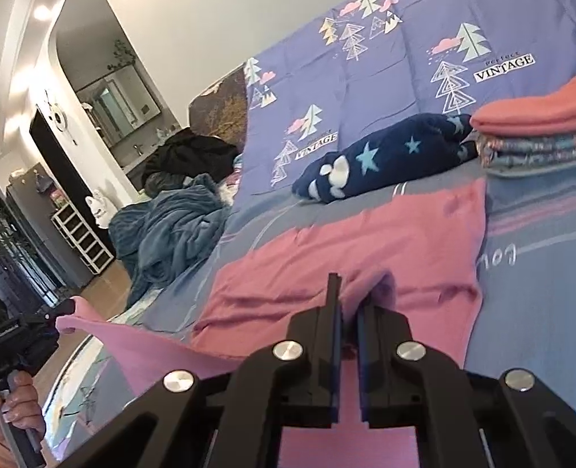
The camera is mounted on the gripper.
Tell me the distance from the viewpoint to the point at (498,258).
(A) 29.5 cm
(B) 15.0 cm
A
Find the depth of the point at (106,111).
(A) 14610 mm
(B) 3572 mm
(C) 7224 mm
B
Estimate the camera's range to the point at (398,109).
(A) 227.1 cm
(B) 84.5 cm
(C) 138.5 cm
B
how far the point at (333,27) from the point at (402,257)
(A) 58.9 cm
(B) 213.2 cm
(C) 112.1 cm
C
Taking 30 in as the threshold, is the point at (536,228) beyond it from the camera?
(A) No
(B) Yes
A
